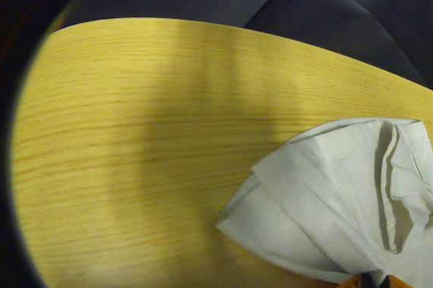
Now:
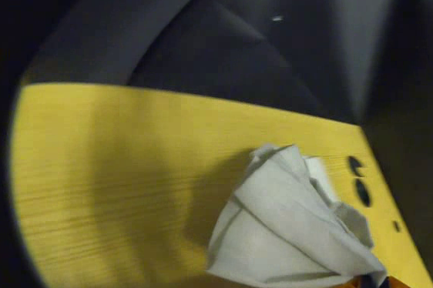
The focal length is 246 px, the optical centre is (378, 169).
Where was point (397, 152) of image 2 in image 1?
out of view
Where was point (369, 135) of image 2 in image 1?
out of view
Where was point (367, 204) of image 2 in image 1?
out of view
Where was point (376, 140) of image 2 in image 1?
out of view
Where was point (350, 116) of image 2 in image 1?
out of view
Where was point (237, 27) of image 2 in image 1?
[341, 1]
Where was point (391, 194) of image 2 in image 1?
out of view
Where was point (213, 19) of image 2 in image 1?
out of view
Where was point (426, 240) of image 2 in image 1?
out of view
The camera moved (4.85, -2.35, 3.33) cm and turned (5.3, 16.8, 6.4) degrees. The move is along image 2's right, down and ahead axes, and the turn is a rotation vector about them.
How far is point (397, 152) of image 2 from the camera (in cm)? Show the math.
Match in image 1: out of view, so can't triangulate
Depth ≈ 50.2 cm
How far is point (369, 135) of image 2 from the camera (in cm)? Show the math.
Match in image 1: out of view, so can't triangulate
Depth ≈ 53.3 cm
